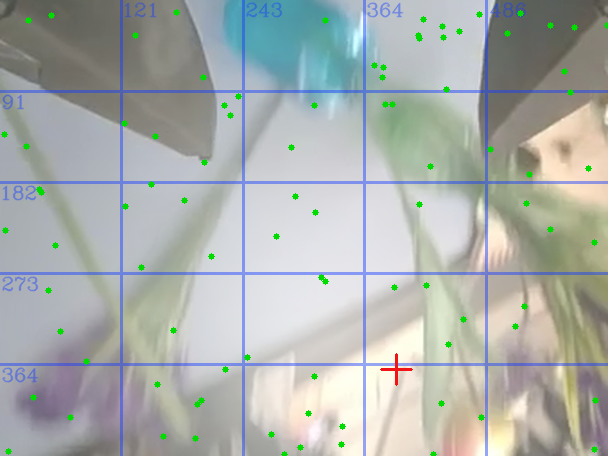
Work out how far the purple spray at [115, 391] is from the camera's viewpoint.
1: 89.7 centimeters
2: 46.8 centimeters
2
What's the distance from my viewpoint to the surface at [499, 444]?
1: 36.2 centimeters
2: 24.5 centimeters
2
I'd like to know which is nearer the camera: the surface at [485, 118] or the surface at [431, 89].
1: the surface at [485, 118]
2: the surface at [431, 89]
1
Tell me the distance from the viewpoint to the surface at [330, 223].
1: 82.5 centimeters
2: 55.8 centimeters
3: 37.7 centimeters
2
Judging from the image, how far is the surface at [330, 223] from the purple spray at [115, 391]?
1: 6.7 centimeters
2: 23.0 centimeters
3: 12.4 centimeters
2
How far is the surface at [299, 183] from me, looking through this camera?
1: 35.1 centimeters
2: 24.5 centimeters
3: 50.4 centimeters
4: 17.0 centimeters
3
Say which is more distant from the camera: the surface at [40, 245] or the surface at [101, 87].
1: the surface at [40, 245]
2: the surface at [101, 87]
1
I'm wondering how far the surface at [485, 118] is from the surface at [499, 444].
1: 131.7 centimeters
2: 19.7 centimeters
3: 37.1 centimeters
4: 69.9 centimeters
2
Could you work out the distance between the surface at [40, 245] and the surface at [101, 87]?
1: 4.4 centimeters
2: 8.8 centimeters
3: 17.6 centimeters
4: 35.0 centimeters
4
